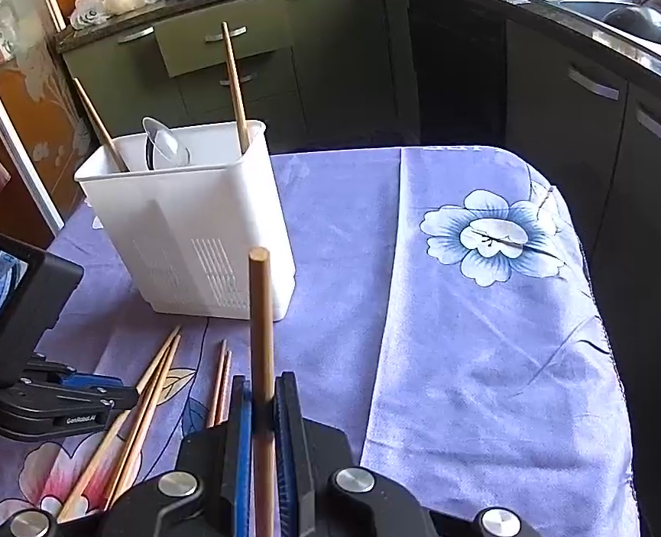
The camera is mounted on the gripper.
**Question:** distance the spot at pixel x=389, y=424 and the spot at pixel x=6, y=101
Measure in m. Roughly is fine. Just the number.
**Answer:** 1.42

**Question:** distance the spot at pixel x=70, y=507 and the spot at pixel x=429, y=517
Measure in m. Roughly is fine. Just the number.
**Answer:** 0.32

**Question:** distance the spot at pixel x=215, y=61 and the spot at pixel x=581, y=134
Measure in m. Roughly is fine. Just the number.
**Answer:** 1.28

**Question:** Estimate depth: the spot at pixel x=215, y=61. Measure in m. Roughly is fine. Just the number.
**Answer:** 1.56

**Question:** Is distance camera to the spot at pixel x=581, y=134 smaller than 2 m? True or false?
**Answer:** true

**Question:** From the camera, how far is the spot at pixel x=6, y=101 (m)? Roughly is fine. Just the number.
**Answer:** 1.11

**Question:** What's the depth to the spot at pixel x=243, y=130 (m)? Roughly is fine. Just the number.
**Answer:** 0.32

**Question:** For my depth test, please say which of the spot at pixel x=429, y=517 and the spot at pixel x=389, y=424 is the farther object.
**Answer:** spot at pixel x=389, y=424

